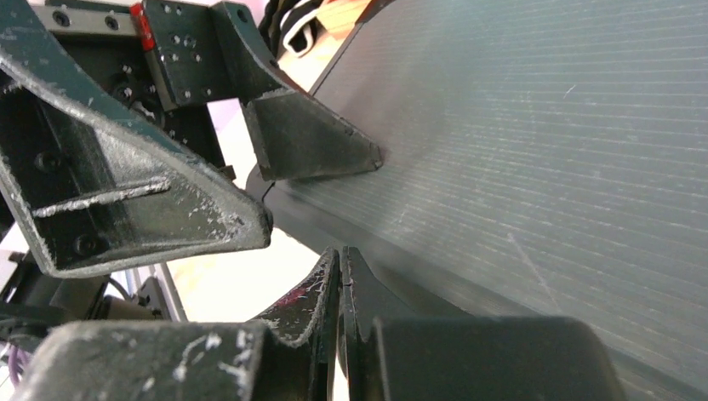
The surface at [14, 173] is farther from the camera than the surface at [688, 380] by 3.1cm.
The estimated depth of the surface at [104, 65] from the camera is 15.9cm.
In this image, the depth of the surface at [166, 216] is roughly 12.1cm.
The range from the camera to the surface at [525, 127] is 14.9cm.
